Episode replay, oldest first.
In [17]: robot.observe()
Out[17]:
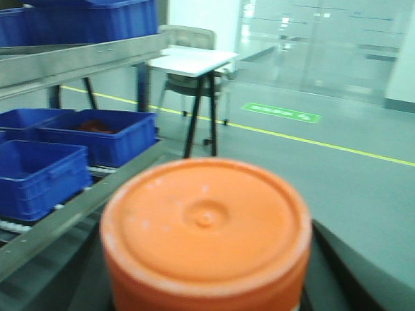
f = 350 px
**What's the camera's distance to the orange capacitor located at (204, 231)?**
8 centimeters.

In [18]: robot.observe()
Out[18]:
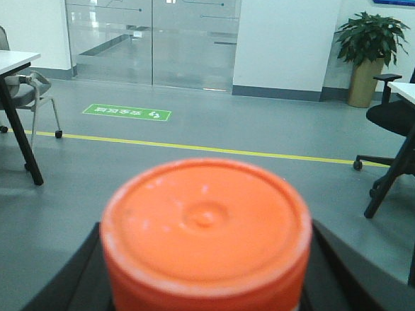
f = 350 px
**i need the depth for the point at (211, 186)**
9 centimeters.

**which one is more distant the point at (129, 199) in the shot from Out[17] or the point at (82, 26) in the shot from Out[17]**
The point at (82, 26) in the shot from Out[17].

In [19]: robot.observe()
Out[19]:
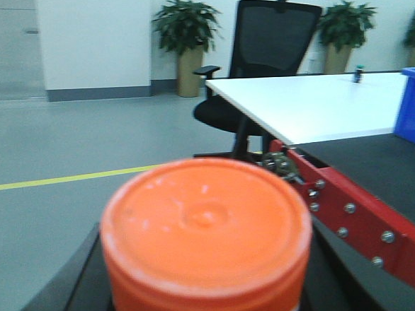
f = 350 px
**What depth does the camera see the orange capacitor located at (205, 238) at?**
8 centimeters.

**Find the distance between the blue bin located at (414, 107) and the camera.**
90 centimeters.

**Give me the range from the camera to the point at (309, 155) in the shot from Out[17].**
354 centimeters.

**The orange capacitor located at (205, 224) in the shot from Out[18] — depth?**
8 centimeters.

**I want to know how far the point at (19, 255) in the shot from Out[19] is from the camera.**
164 centimeters.

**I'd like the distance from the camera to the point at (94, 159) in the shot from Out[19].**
255 centimeters.

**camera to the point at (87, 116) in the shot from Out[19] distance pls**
335 centimeters.

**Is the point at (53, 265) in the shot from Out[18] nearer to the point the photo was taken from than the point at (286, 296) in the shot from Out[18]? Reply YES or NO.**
NO.

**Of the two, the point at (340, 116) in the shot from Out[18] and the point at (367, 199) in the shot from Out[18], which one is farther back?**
The point at (340, 116) in the shot from Out[18].

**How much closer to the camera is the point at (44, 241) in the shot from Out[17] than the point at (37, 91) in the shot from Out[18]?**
82 centimeters.

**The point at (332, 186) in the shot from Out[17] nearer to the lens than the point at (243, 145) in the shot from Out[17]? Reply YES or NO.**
YES.

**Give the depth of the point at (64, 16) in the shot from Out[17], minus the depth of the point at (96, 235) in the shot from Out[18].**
125 centimeters.

